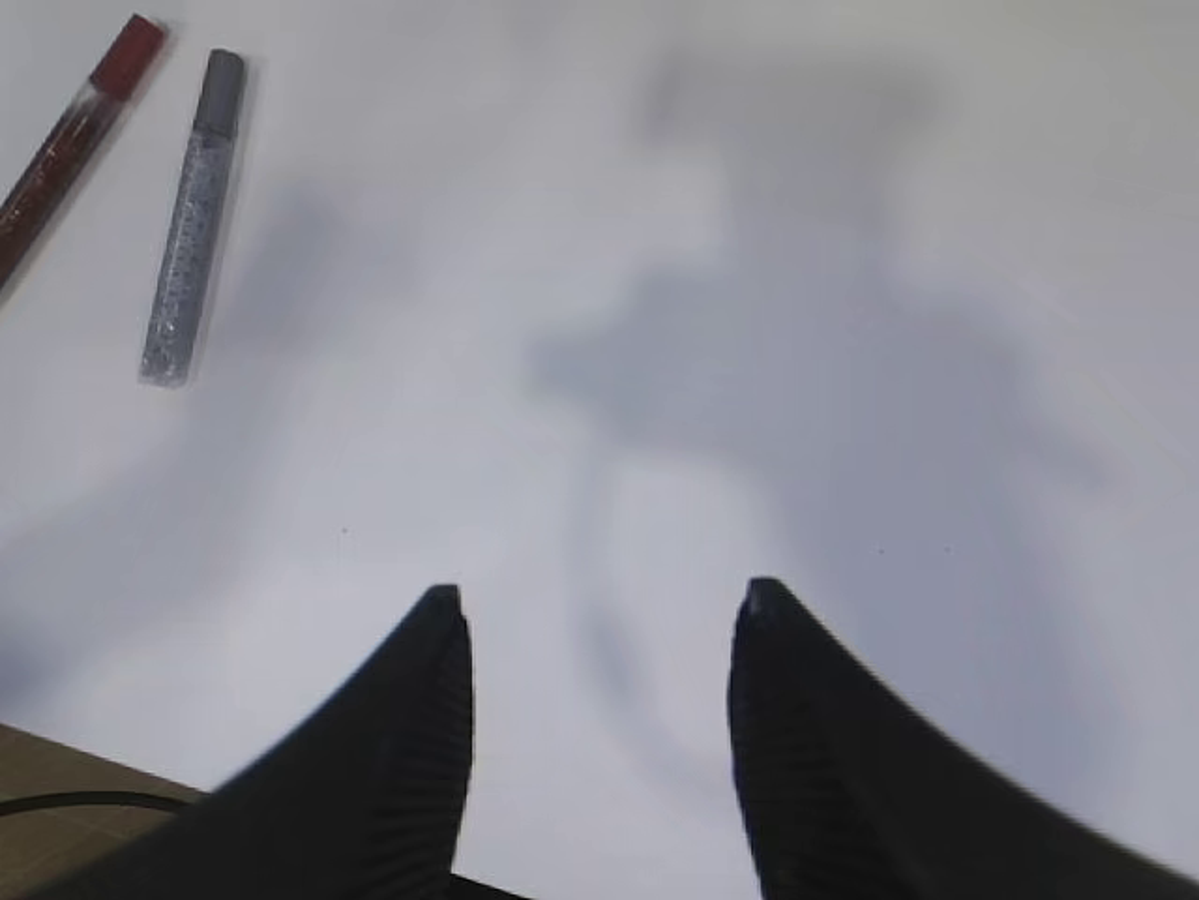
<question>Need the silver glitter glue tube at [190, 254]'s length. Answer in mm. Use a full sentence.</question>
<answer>The estimated length of the silver glitter glue tube at [190, 254] is 134 mm.</answer>
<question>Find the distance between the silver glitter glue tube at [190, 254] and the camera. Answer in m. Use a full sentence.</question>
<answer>The silver glitter glue tube at [190, 254] lies at roughly 0.36 m from the camera.</answer>
